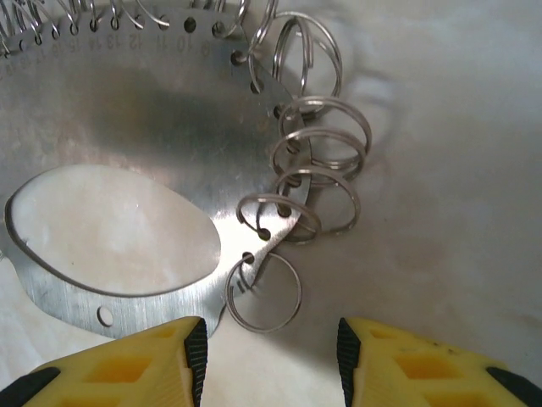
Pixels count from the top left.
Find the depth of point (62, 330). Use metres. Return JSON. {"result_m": 0.147}
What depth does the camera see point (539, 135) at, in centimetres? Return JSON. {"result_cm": 7.0}
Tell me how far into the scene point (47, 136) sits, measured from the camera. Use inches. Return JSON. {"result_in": 5.3}
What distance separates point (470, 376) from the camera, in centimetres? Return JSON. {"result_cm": 6.1}
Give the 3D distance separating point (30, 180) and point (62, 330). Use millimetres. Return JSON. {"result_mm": 68}
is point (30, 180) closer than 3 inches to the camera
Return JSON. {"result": false}
